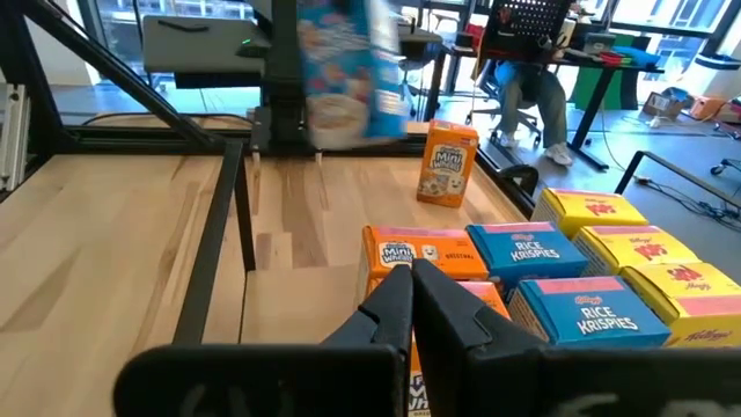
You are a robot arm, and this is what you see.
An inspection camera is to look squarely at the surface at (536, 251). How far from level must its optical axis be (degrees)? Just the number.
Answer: 88
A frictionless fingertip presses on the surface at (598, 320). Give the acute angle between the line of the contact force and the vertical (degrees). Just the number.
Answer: 4
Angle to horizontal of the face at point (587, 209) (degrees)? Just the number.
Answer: 7
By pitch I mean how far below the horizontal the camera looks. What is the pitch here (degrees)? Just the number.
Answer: 33
